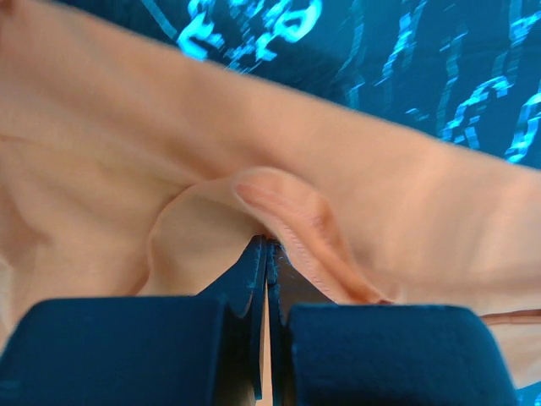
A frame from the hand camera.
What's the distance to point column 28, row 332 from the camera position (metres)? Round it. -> That's 0.03 metres.
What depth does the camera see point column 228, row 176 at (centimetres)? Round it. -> Maybe 15 centimetres.
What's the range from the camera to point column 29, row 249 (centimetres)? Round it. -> Approximately 13 centimetres.
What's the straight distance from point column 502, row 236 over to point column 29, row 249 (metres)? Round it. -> They're about 0.29 metres apart.
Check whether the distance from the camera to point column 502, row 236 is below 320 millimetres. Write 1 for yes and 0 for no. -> 1
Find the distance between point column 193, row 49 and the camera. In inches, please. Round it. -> The camera is 5 inches from point column 193, row 49.
